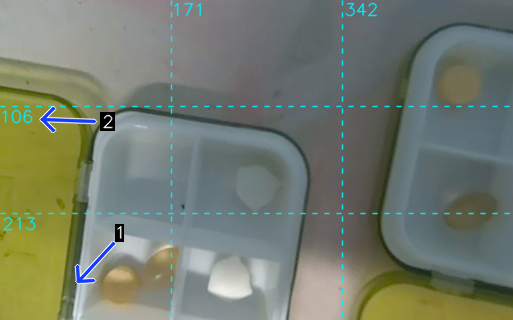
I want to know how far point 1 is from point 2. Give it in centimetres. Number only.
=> 5.4
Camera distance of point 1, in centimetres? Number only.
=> 13.3
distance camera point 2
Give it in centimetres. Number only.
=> 13.4
